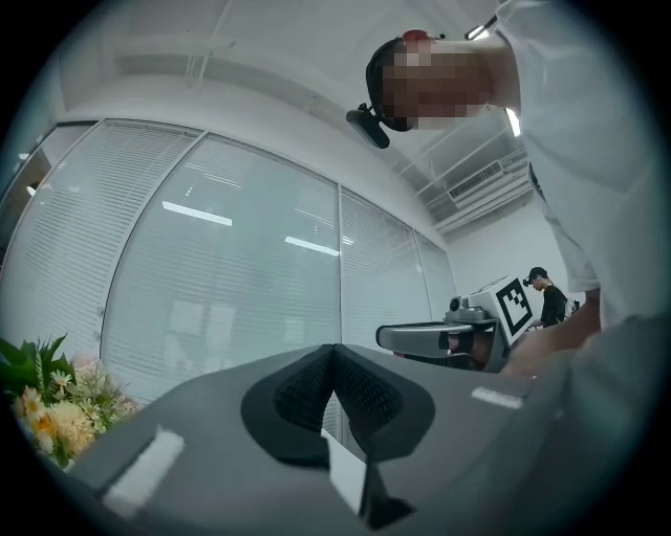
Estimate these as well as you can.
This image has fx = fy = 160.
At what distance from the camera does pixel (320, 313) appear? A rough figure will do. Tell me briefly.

Looks like 78 cm.

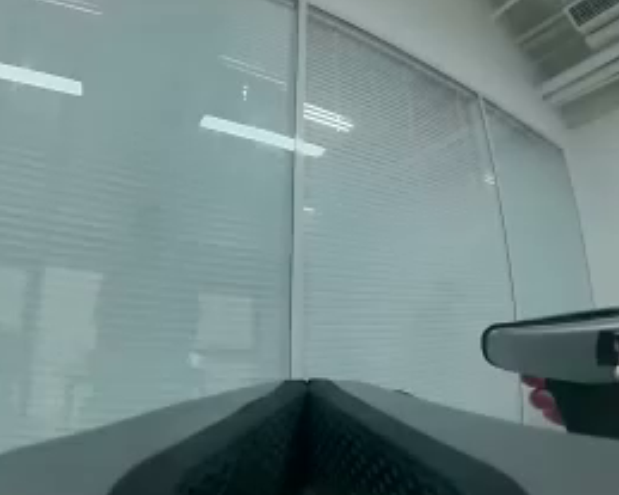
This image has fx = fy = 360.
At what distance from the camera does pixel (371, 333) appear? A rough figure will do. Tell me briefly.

Looks like 103 cm.

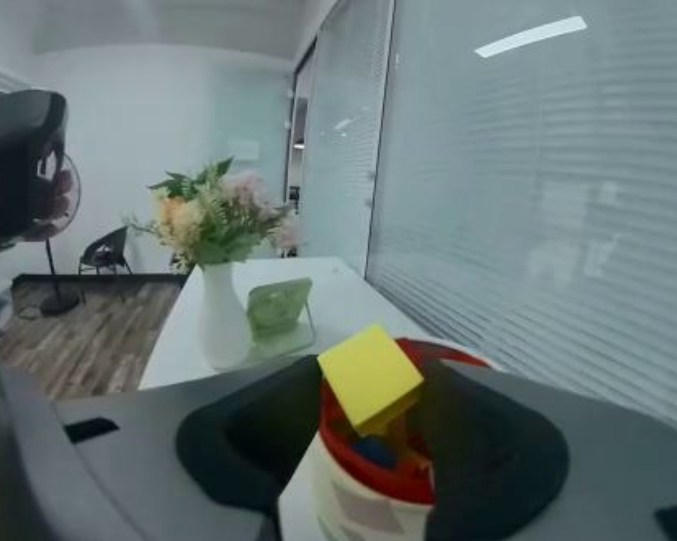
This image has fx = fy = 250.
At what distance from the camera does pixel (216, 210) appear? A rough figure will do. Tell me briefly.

Looks like 33 cm.

